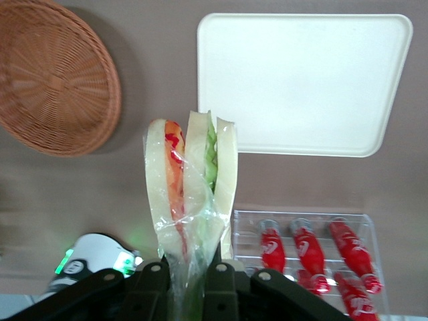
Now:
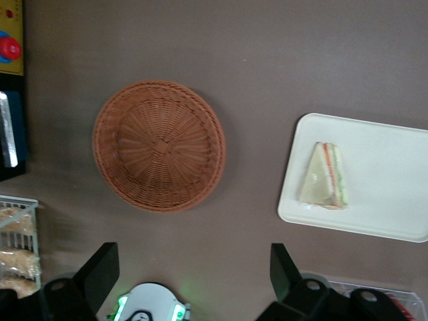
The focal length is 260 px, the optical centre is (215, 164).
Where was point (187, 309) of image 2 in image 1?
[136, 256]
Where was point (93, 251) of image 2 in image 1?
[30, 208]
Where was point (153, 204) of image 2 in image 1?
[64, 148]
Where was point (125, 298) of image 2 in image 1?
[70, 251]
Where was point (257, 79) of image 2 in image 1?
out of view
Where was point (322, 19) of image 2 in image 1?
out of view
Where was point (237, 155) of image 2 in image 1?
[142, 81]
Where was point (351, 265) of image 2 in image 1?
[294, 192]
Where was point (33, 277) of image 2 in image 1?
out of view
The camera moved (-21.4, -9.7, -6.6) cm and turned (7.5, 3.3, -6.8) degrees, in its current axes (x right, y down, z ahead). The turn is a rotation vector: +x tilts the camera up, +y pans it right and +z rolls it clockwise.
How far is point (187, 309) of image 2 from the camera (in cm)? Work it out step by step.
In image 1: (136, 256)
Lens distortion: small
With the camera's turn undone = (136, 256) rotated by (-7.5, -3.3, 6.8) degrees = (101, 287)
Disparity in x = 101 − 187 = -86 px
Pixels from centre = 101 − 215 = -114 px
Depth = (focal length × move right − pixels from centre × move ahead) ÷ disparity = (260 × (-21.4) − (-114) × (-6.6)) ÷ (-86) = (-5564 − 752.4) ÷ (-86) = -6316.4 ÷ (-86) = 73.4 cm
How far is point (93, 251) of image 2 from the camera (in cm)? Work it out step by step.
In image 1: (30, 208)
Lens distortion: small
With the camera's turn undone = (30, 208) rotated by (-7.5, -3.3, 6.8) degrees = (-5, 222)
Disparity in x = -5 − 93 = -98 px
Pixels from centre = -5 − 215 = -220 px
Depth = (focal length × move right − pixels from centre × move ahead) ÷ disparity = (260 × (-21.4) − (-220) × (-6.6)) ÷ (-98) = (-5564 − 1452) ÷ (-98) = -7016 ÷ (-98) = 71.6 cm
